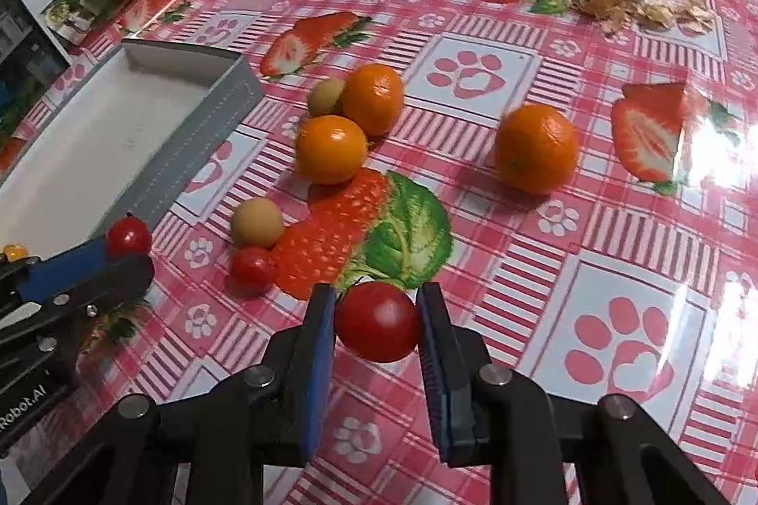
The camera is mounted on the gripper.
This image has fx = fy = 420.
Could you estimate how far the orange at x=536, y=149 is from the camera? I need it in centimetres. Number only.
15.9
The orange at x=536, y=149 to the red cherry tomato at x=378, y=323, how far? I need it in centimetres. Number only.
9.8
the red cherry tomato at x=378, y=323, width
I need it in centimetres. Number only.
2.5
